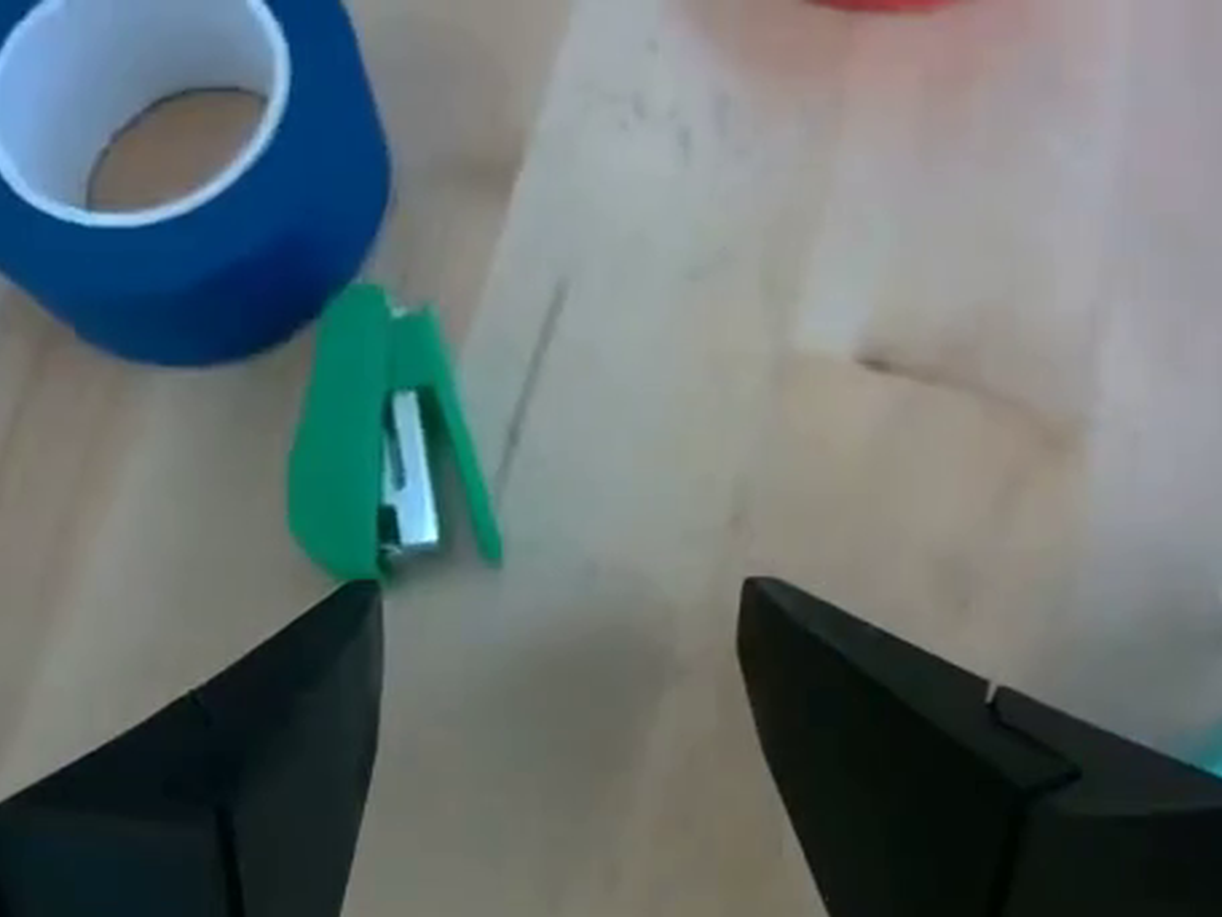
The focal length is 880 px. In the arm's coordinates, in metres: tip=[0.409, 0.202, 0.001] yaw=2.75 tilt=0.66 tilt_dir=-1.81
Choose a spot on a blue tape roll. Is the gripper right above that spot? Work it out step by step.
Blue tape roll: at (191, 280)
Spot straight below the gripper: (585, 633)
Error right in the picture ≈ -0.048 m
Error up in the picture ≈ 0.041 m
Picture right, in the arm's axes = (cos(yaw), sin(yaw)) = (cos(2.75), sin(2.75)) = (-0.924, 0.382)
Picture up, in the arm's axes = (-sin(yaw), cos(yaw)) = (-0.382, -0.924)
Move = error right * picture right + error up * picture up = -0.048 * (-0.924, 0.382) + 0.041 * (-0.382, -0.924) = (0.029, -0.056) m
Goal = tip + move = (0.409, 0.202) + (0.029, -0.056) = (0.438, 0.146) m
Length of the move = sqrt(0.029^2 + (-0.056)^2) = 0.063 m
Lined up (within 0.02 m)? 0.063 >= 0.02, so no
